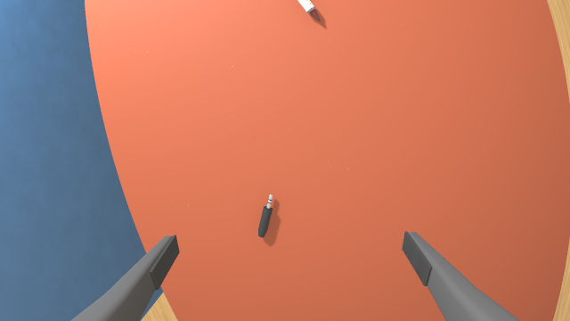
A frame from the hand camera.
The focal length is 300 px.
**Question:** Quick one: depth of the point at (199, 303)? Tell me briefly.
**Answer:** About 12.7 inches from the camera.

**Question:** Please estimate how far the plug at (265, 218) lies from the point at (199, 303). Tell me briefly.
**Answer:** Approximately 6.0 inches.

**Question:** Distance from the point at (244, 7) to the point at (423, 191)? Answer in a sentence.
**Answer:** My estimate is 10.0 inches.

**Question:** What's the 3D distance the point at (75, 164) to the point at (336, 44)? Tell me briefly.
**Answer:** 26.5 inches or so.

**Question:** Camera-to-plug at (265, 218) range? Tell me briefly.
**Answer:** Maybe 11.2 inches.

